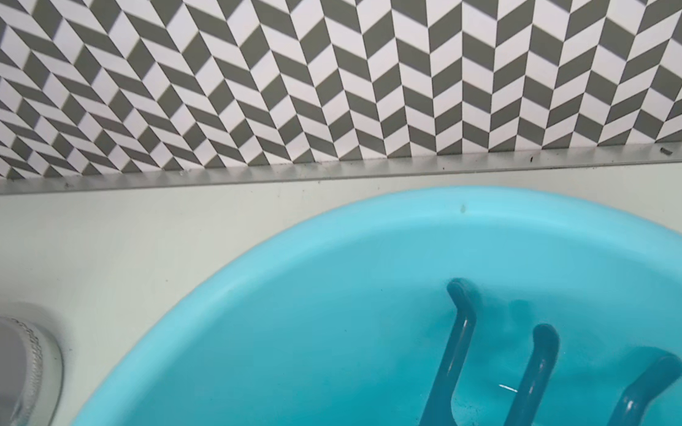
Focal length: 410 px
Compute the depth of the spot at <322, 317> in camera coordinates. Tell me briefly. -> The range from the camera to the spot at <322, 317> is 14.8cm.
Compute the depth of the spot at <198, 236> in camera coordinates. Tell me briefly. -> The range from the camera to the spot at <198, 236> is 38.0cm.
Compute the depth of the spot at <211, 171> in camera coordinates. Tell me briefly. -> The range from the camera to the spot at <211, 171> is 44.1cm.
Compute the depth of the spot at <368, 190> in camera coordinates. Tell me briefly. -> The range from the camera to the spot at <368, 190> is 37.2cm.
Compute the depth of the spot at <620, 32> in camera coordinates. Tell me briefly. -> The range from the camera to the spot at <620, 32> is 28.2cm.
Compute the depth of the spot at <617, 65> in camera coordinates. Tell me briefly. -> The range from the camera to the spot at <617, 65> is 30.1cm.
